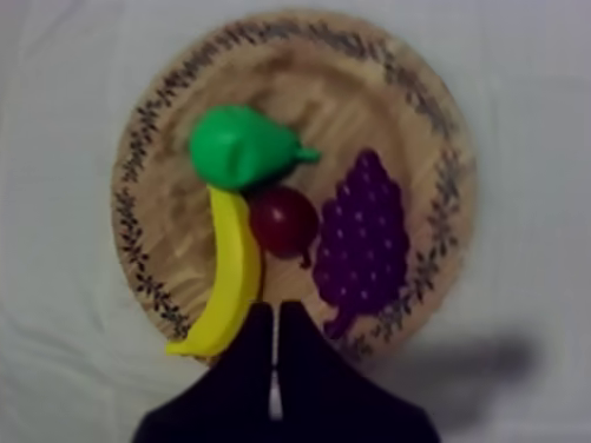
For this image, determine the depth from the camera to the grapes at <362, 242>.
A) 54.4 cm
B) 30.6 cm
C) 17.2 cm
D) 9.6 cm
B
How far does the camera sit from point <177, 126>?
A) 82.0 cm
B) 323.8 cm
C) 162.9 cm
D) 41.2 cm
D
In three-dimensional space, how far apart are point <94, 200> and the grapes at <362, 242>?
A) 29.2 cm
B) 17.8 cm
A
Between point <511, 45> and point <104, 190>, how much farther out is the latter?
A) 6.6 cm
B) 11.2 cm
B
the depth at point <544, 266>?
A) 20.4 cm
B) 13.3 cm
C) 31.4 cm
C
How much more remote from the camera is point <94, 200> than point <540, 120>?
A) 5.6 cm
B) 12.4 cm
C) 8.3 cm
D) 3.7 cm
B
